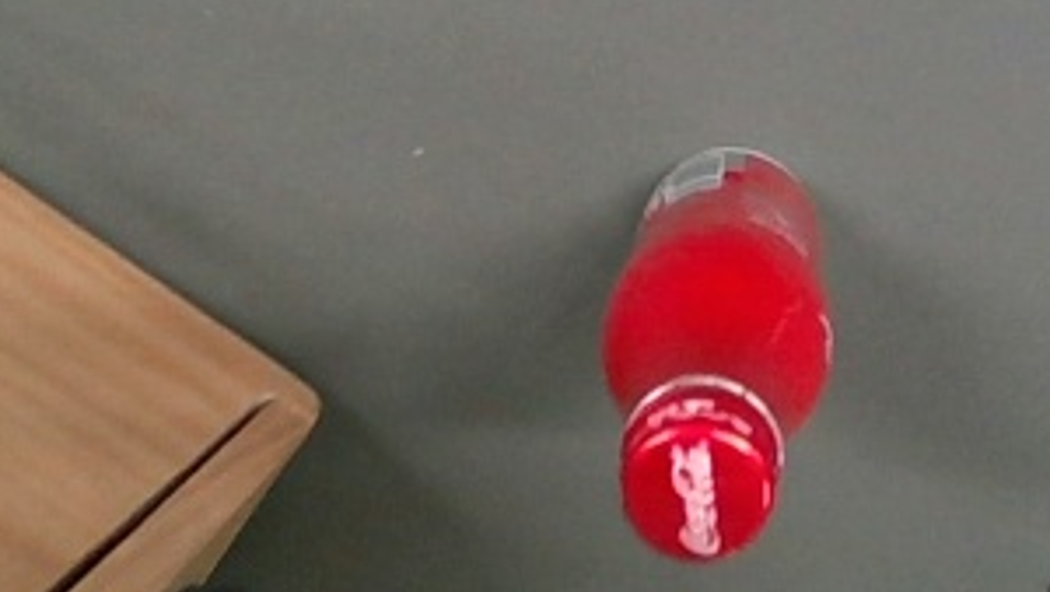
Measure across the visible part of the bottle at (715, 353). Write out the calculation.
Actual size ≈ 4.9 cm
Edge pixels: (603, 353), (831, 353)
Size in the image = 831 - 603 = 228 px
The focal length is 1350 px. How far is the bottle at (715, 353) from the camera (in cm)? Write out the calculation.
Depth = focal length * actual size / size in the image = 1350 * 4.9 / 228 = 29.0 cm
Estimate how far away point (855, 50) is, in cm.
40.3
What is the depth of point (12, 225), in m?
0.385
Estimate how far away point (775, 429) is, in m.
0.240
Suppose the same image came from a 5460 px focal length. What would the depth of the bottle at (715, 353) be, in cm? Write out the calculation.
Depth = focal length * actual size / size in the image = 5460 * 4.9 / 228 = 117.3 cm
